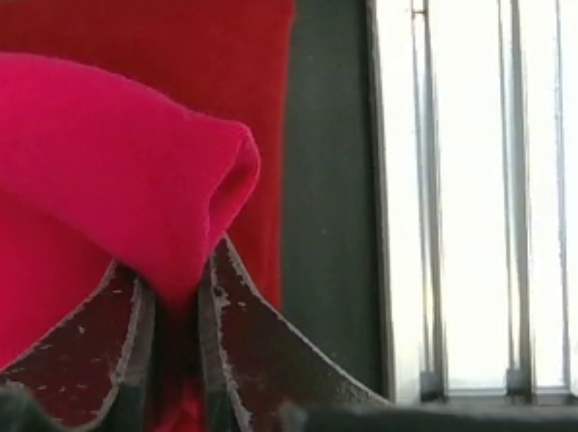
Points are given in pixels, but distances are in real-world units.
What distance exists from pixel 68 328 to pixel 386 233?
0.643ft

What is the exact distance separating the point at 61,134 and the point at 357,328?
0.183m

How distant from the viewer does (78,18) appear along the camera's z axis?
0.678 ft

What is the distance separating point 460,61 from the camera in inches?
10.51

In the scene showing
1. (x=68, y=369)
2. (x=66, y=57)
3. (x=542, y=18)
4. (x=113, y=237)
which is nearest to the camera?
(x=68, y=369)

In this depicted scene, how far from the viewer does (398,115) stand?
0.272 metres

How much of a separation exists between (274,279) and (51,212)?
0.356ft

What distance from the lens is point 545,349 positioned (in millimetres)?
281

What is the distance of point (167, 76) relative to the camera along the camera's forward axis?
0.210 m

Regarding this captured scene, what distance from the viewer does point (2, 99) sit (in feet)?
0.452

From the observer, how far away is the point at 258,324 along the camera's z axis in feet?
0.327

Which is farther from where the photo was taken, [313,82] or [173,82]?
[313,82]

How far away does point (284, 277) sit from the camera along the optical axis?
29.2 centimetres

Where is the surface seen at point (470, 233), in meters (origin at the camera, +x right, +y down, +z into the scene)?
(0.063, 0.005, 0.277)

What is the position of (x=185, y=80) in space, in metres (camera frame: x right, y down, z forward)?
(-0.029, -0.038, 0.211)

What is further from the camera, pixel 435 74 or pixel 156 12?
pixel 435 74

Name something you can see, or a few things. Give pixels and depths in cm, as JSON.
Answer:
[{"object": "aluminium frame rail", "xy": [466, 59], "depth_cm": 26.7}]

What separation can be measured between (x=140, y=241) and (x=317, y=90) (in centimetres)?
17.0
